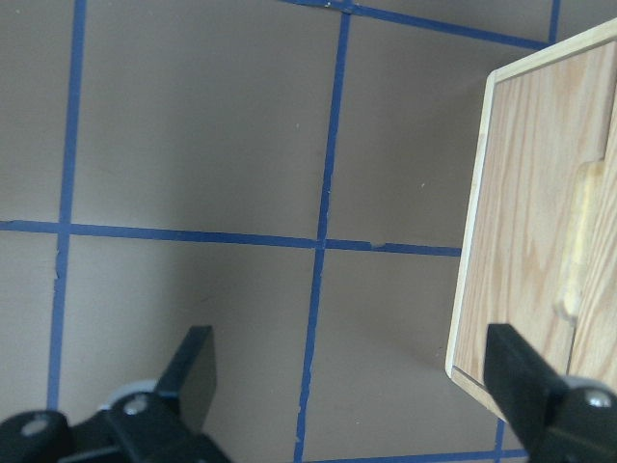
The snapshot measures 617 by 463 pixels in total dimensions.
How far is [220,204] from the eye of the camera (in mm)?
439

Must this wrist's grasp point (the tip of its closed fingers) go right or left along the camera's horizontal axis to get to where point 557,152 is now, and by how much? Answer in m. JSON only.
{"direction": "right", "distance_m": 0.195}

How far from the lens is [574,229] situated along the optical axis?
1.184ft

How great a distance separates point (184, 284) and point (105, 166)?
0.131m

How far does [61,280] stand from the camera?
1.356ft

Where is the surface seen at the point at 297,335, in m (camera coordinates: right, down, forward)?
(-0.020, 0.109, 0.469)

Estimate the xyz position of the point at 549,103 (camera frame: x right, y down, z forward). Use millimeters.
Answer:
(208, -113, 403)

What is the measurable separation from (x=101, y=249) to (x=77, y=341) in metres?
0.090

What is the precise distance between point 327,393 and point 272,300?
0.120m

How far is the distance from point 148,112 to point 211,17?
0.106m

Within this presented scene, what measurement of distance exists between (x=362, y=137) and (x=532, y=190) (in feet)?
0.558

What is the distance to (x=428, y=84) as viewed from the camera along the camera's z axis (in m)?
0.475

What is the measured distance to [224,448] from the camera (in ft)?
1.520

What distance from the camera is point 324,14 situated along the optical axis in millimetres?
444

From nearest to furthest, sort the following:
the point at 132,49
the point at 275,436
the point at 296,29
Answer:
the point at 132,49
the point at 296,29
the point at 275,436

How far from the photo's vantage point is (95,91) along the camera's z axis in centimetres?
40.5

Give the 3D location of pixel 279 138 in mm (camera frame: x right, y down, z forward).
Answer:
(-37, -90, 446)

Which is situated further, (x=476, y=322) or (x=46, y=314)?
(x=476, y=322)

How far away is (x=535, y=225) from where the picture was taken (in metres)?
0.402

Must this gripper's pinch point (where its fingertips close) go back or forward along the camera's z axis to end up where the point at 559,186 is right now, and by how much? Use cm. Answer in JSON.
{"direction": "forward", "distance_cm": 22.0}

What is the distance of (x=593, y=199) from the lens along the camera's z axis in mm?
346

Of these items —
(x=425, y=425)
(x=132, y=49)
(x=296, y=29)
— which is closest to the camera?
(x=132, y=49)

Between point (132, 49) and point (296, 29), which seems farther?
point (296, 29)

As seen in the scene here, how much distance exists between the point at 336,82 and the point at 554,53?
0.200m

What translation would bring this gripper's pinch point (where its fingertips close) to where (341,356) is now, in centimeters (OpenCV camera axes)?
(1.6, 9.7, 32.4)

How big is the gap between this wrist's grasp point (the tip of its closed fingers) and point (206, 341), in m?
0.051

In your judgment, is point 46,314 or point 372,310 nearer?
point 46,314
